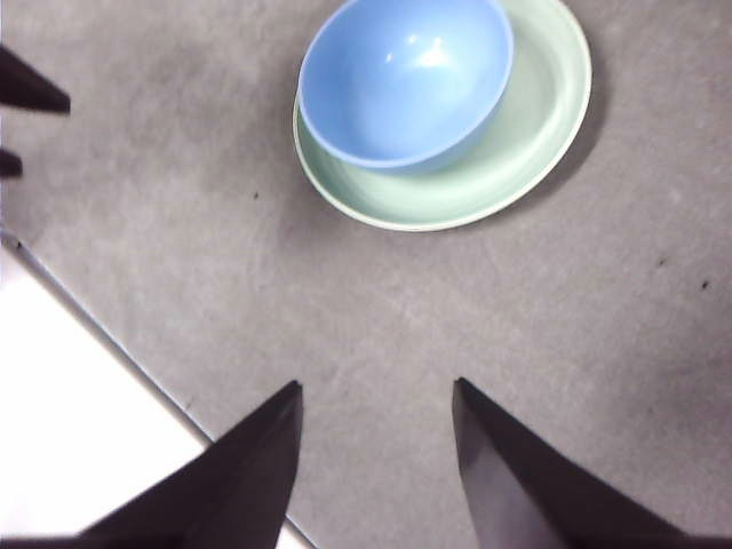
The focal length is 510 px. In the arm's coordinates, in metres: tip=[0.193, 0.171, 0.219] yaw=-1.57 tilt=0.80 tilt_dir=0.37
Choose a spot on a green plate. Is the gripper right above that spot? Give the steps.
Green plate: pixel (540, 114)
Spot straight below the gripper: (489, 441)
Gap right in the picture ≈ 0.047 m
Gap up in the picture ≈ 0.202 m
Picture right, in the arm's axes = (cos(yaw), sin(yaw)) = (cos(-1.57), sin(-1.57)) = (0.001, -1.000)
Picture up, in the arm's axes = (-sin(yaw), cos(yaw)) = (1.000, 0.001)
Move = gap right × picture right + gap up × picture up = 0.047 × (0.001, -1.000) + 0.202 × (1.000, 0.001) = (0.202, -0.047) m
New position = tip + move = (0.193, 0.171) + (0.202, -0.047) = (0.395, 0.124) m
Length of the move = √(0.202² + (-0.047)²) = 0.207 m
Lined up (within 0.02 m)? 0.207 ≥ 0.02, so no
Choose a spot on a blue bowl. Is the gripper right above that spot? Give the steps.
Blue bowl: pixel (405, 77)
Spot straight below the gripper: (489, 441)
Gap right in the picture ≈ -0.040 m
Gap up in the picture ≈ 0.247 m
Picture right, in the arm's axes = (cos(yaw), sin(yaw)) = (cos(-1.57), sin(-1.57)) = (0.001, -1.000)
Picture up, in the arm's axes = (-sin(yaw), cos(yaw)) = (1.000, 0.001)
Move = gap right × picture right + gap up × picture up = -0.040 × (0.001, -1.000) + 0.247 × (1.000, 0.001) = (0.247, 0.040) m
New position = tip + move = (0.193, 0.171) + (0.247, 0.040) = (0.440, 0.211) m
Length of the move = √(0.247² + 0.040²) = 0.250 m
Lined up (within 0.02 m)? 0.250 ≥ 0.02, so no
